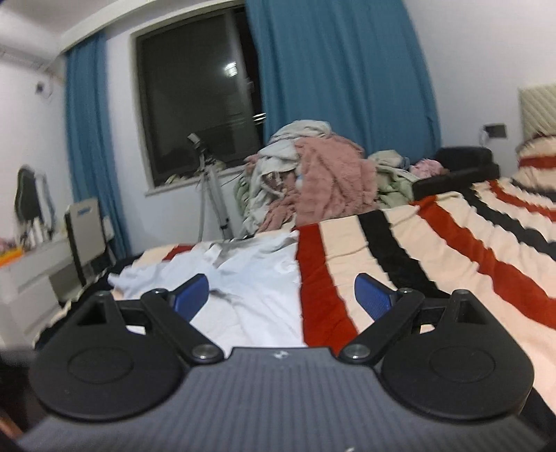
Measured point to point, the spot at pixel [299, 313] and the blanket @ [451, 264] are 0.33 meters apart.
From the camera's viewpoint, the closer of the blanket @ [451, 264] and the spot at pixel [82, 200] is the blanket @ [451, 264].
From the lens, the spot at pixel [234, 146] is about 1.89 meters away.
The spot at pixel [288, 239] sits 0.70 meters from the camera.
The spot at pixel [155, 21] sits 1.51 meters from the camera.
The depth offset of the spot at pixel [198, 75] relative to the spot at pixel [299, 313] is 1.35 meters.
The Euclidean distance from the spot at pixel [234, 146] to the spot at pixel [198, 75] measures 0.67 meters.
